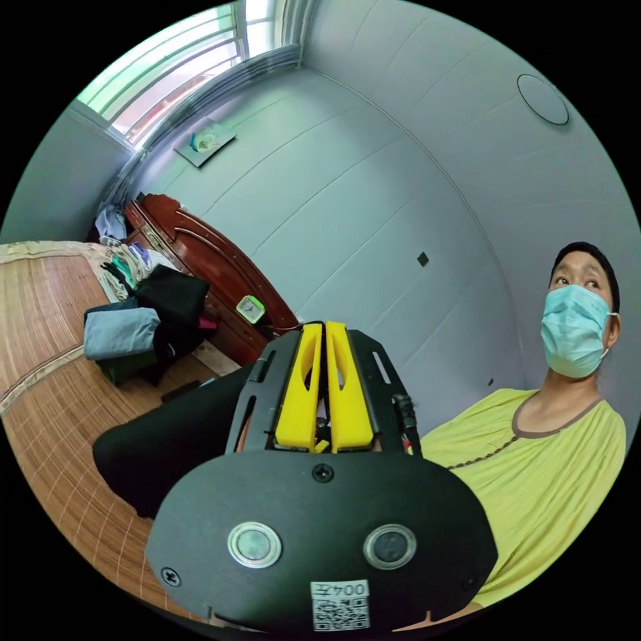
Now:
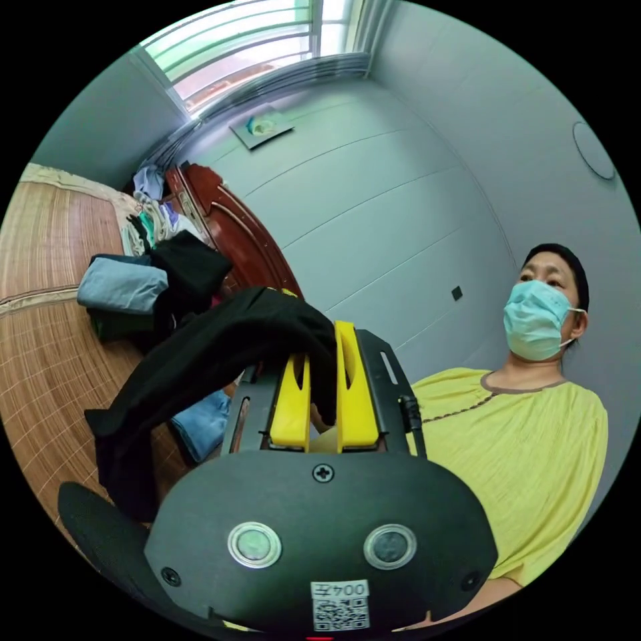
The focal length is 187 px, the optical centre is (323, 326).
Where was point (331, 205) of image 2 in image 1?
[287, 205]
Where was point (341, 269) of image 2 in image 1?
[309, 262]
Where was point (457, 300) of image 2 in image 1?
[423, 266]
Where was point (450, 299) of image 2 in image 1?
[417, 266]
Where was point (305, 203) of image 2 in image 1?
[262, 209]
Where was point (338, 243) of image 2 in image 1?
[301, 239]
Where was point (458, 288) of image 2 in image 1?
[423, 254]
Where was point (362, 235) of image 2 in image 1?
[321, 226]
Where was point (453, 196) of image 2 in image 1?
[402, 169]
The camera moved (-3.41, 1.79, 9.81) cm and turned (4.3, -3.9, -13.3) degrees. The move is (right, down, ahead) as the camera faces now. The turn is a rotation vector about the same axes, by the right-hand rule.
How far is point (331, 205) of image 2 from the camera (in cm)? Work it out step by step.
Same point in image 1: (287, 205)
Lens distortion: too large to triangulate
Depth by eye ~ 102.9 cm
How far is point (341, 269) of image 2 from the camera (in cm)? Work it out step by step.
Same point in image 1: (309, 262)
Lens distortion: small
With the camera's turn undone = (309, 262) rotated by (-4.3, 3.9, 13.3) degrees = (335, 277)
Disparity in y = 277 - 269 = 8 px, too small to triangulate
Depth by eye ~ 106.9 cm
